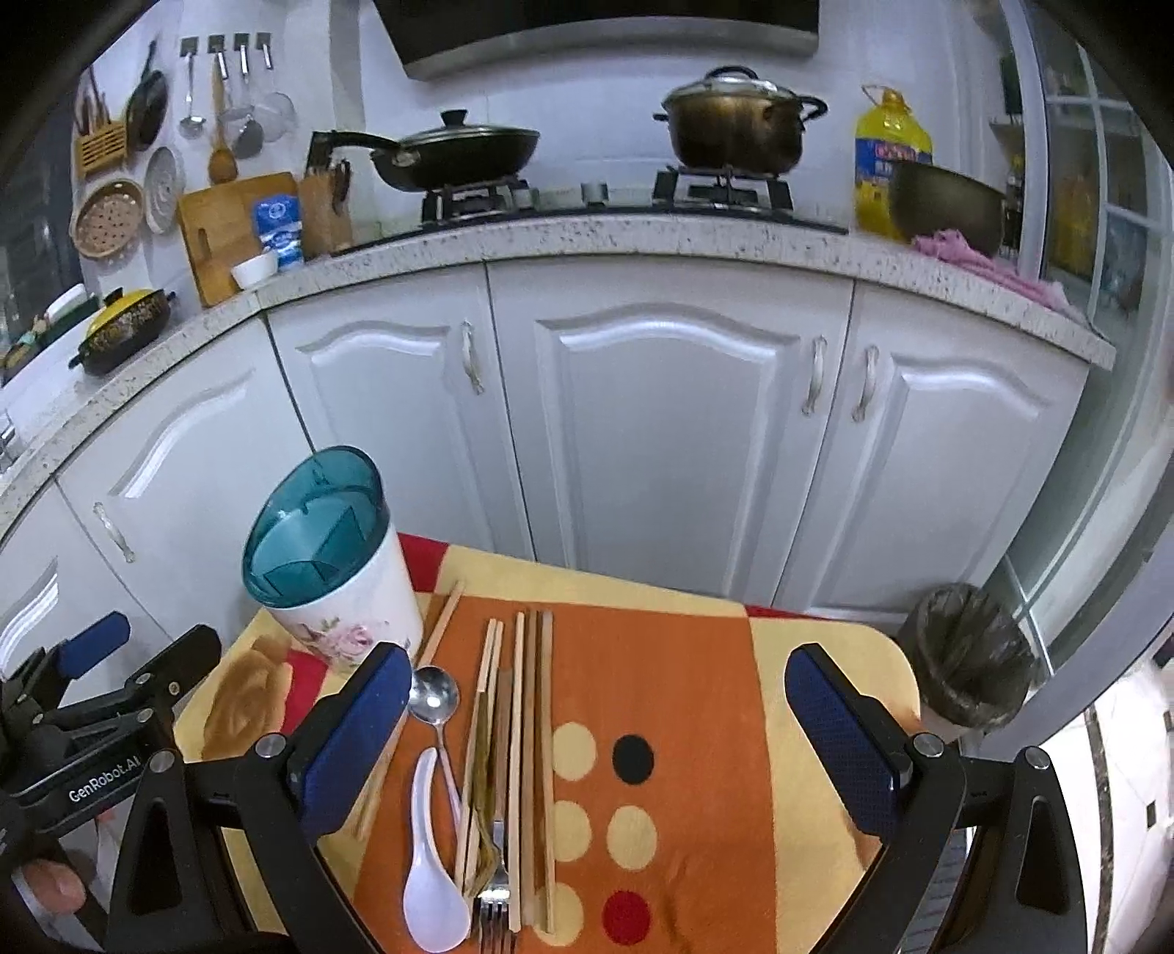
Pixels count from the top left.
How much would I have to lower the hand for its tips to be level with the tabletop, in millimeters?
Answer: 173 mm
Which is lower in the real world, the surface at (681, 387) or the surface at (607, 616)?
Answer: the surface at (607, 616)
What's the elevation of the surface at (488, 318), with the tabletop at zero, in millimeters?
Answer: 133 mm
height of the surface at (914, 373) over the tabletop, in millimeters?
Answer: 104 mm
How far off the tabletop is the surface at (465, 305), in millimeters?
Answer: 155 mm
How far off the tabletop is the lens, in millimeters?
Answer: 287 mm
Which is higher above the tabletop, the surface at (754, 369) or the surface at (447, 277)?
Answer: the surface at (447, 277)
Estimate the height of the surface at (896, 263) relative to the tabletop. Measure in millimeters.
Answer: 241 mm
